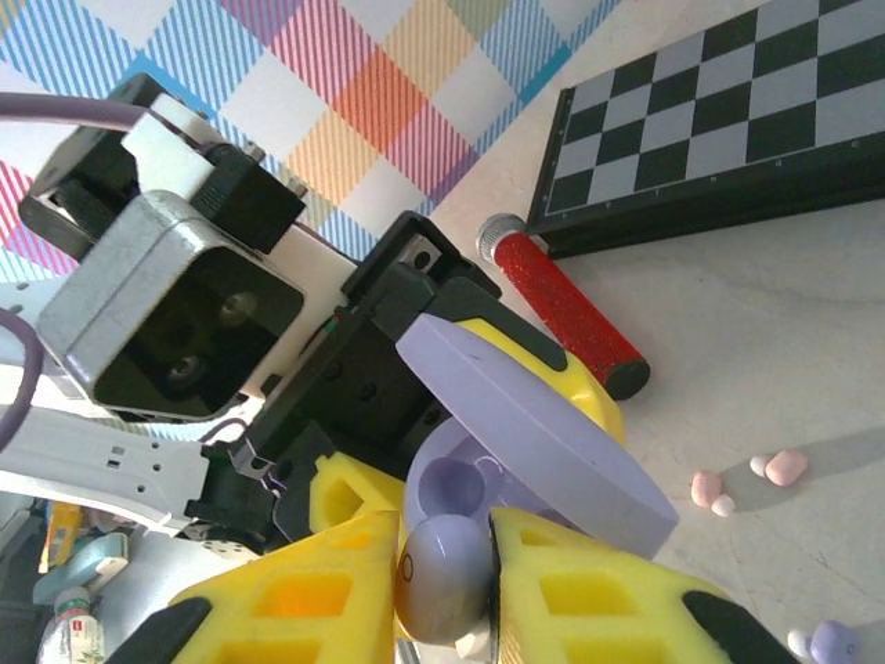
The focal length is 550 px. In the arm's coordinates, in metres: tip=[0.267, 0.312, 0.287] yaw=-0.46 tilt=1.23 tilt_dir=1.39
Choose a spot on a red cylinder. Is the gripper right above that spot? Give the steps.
Red cylinder: pixel (585, 332)
Going straight down, the gripper lands at: (444, 538)
Gap right in the picture ~ -0.047 m, ignoring height (the point only appears right of the landing spot because of the viewpoint)
Gap up in the picture ~ 0.217 m
Picture right, in the arm's axes = (cos(yaw), sin(yaw)) = (cos(-0.46), sin(-0.46)) = (0.896, -0.444)
Picture up, in the arm's axes = (-sin(yaw), cos(yaw)) = (0.444, 0.896)
Move = gap right * picture right + gap up * picture up = -0.047 * (0.896, -0.444) + 0.217 * (0.444, 0.896) = (0.054, 0.215) m
New position = tip + move = (0.267, 0.312) + (0.054, 0.215) = (0.321, 0.527) m
Length of the move = sqrt(0.054**2 + 0.215**2) = 0.222 m
Lined up (within 0.02 m)? 0.222 >= 0.02, so no
